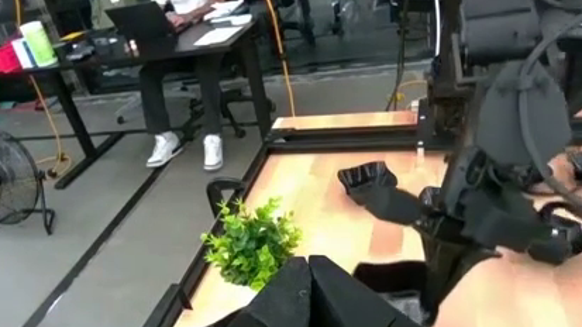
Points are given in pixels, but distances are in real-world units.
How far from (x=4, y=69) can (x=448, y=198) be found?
2.50 m

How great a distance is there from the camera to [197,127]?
297.9 cm

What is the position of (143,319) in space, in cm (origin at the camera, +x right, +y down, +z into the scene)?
(-54.3, 57.1, 160.5)

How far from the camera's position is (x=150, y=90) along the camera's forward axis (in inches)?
98.63

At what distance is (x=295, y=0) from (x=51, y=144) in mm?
2127

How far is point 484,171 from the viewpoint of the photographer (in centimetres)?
40.5

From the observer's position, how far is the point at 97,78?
12.863 ft

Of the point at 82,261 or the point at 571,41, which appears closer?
the point at 571,41

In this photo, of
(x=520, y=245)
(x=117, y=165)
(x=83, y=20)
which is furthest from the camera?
(x=83, y=20)

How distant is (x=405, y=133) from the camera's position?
935 mm

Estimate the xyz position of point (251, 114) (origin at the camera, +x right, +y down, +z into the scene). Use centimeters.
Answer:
(-26.4, -31.5, 302.6)

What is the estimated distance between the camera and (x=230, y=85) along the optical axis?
10.333 ft

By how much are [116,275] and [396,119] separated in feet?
4.57

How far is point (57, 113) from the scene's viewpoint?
373.1 centimetres

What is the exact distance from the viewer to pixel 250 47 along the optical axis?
2297 mm

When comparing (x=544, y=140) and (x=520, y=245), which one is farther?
(x=520, y=245)

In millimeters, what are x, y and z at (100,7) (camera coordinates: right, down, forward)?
(-1129, -920, 2702)

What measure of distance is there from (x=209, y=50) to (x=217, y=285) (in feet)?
4.96

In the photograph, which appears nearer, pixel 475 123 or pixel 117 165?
pixel 475 123

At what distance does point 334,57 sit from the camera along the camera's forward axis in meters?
3.57

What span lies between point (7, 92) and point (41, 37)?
2.21 m

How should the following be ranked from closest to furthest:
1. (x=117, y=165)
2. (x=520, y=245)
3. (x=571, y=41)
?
(x=520, y=245), (x=571, y=41), (x=117, y=165)

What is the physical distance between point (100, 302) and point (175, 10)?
153.9 centimetres
